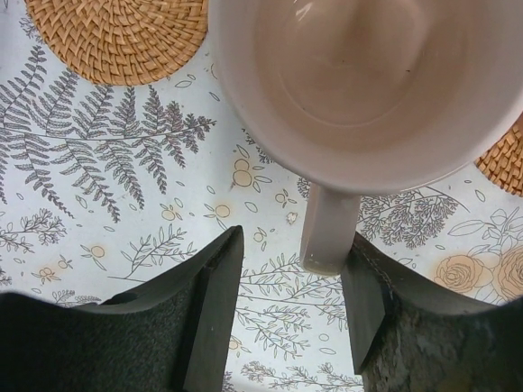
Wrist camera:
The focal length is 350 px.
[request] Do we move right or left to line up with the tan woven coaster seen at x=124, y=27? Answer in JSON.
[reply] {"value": "left"}
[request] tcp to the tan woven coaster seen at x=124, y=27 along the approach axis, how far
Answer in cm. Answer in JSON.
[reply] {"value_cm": 10}
